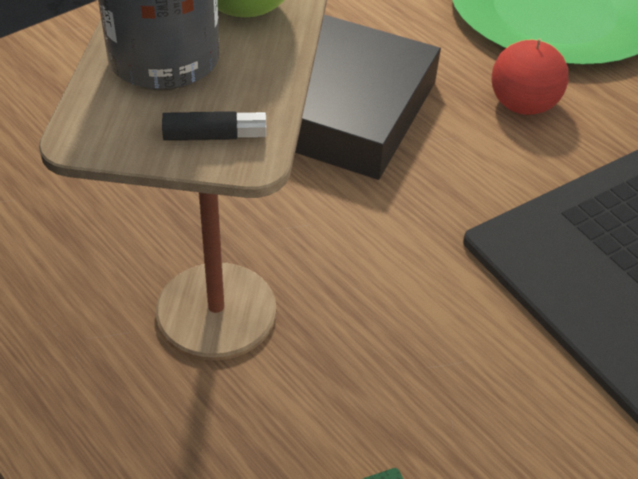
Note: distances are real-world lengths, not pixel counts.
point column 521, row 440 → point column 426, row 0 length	54.2 centimeters
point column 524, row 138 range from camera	85.1 centimeters
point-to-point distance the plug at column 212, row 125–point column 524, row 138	45.7 centimeters
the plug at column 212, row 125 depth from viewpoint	46.7 centimeters
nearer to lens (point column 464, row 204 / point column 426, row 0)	point column 464, row 204
